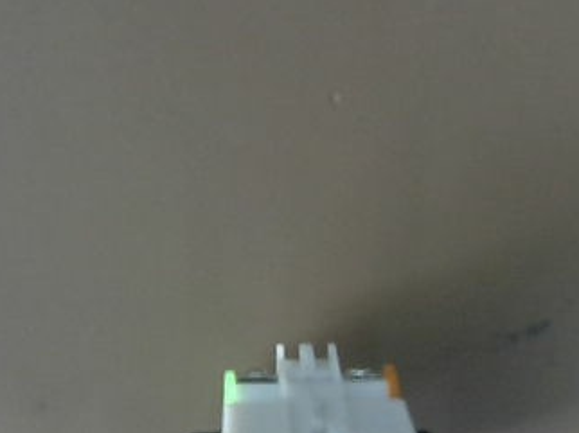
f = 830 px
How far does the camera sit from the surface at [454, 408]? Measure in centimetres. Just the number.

17.5

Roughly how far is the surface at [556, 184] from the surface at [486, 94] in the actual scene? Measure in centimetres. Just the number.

2.3

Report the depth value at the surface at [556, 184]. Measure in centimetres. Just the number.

16.1

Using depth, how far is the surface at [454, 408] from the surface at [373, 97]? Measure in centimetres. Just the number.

6.8

